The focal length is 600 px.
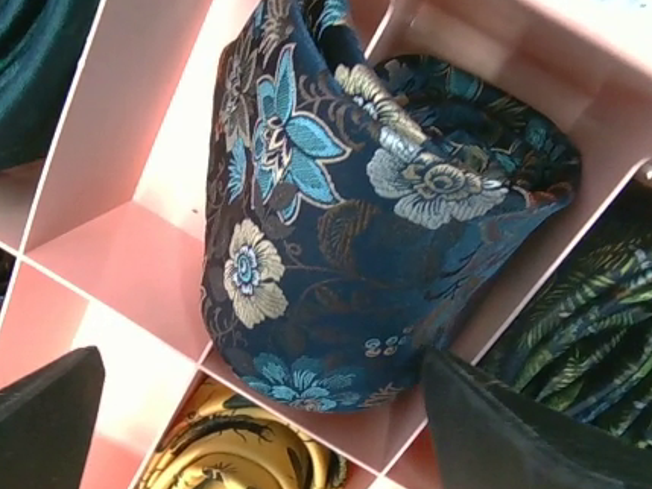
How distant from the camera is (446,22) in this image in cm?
18.6

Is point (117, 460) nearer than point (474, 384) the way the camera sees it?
No

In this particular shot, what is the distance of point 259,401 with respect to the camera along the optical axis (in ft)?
0.529

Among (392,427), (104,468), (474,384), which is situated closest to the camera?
(474,384)

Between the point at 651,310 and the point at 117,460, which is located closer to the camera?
the point at 651,310

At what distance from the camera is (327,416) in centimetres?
16.3

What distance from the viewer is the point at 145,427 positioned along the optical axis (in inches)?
9.76

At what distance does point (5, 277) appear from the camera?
19.1cm

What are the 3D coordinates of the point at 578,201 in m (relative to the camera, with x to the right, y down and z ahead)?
(0.057, -0.009, 0.139)

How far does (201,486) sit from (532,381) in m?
0.107

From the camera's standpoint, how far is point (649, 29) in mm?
179

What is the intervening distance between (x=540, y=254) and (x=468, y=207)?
3.7 centimetres

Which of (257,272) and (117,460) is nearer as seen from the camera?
(257,272)

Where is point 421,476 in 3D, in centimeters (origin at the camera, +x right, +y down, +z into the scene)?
(2.7, 6.5, 16.5)

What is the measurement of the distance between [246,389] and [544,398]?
3.02 inches

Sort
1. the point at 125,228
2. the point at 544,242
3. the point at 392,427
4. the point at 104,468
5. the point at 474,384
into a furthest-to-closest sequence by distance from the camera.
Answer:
the point at 104,468
the point at 125,228
the point at 392,427
the point at 544,242
the point at 474,384

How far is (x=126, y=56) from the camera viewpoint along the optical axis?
16.1cm

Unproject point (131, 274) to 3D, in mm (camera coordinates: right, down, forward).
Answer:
(-61, 9, 182)

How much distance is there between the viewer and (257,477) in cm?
16.5

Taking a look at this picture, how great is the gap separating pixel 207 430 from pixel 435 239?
0.099 metres

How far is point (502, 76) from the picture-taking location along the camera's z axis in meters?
0.187

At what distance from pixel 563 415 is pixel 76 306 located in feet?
0.596

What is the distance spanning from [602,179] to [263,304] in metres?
0.079
